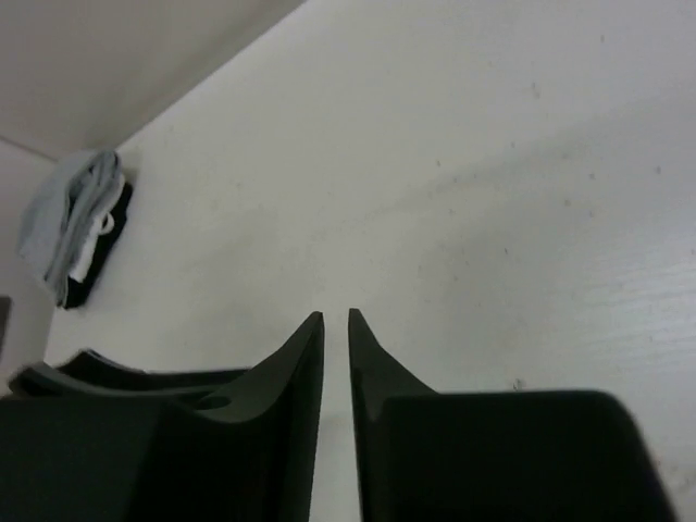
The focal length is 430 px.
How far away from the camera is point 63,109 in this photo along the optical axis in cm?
69.3

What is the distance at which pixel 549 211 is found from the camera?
24.9 cm

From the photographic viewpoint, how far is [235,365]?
382mm

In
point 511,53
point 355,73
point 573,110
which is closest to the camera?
point 573,110

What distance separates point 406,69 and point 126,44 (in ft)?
1.43

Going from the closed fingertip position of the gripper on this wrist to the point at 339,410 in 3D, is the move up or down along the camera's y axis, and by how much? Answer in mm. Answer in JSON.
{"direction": "down", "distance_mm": 84}

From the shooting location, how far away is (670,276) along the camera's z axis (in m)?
0.21

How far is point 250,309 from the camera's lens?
390 millimetres

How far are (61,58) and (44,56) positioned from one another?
2.1 centimetres

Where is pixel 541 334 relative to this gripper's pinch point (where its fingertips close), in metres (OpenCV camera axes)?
(0.110, 0.019, 0.085)

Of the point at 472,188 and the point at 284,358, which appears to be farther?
the point at 472,188

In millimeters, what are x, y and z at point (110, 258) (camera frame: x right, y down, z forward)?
(-346, -9, 613)

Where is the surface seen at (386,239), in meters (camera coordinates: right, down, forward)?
(0.027, -0.018, 0.317)

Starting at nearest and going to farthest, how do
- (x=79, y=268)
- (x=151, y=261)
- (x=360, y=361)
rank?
(x=360, y=361) < (x=151, y=261) < (x=79, y=268)

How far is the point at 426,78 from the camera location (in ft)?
1.09

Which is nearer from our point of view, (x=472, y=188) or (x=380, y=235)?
(x=472, y=188)

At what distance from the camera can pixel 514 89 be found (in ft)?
0.93

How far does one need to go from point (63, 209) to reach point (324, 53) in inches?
16.13

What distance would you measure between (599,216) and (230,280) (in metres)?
0.32

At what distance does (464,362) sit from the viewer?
0.26 meters

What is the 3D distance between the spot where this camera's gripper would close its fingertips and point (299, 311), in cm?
20.6

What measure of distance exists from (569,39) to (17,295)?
853 mm

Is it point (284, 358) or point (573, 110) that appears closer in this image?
point (284, 358)

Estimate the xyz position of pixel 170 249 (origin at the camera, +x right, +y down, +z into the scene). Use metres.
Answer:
(-0.215, -0.018, 0.510)

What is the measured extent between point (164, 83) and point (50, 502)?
723mm

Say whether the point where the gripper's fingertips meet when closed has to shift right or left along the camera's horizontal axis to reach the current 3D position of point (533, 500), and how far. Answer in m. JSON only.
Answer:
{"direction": "right", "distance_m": 0.018}

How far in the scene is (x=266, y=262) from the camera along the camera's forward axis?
1.289 ft
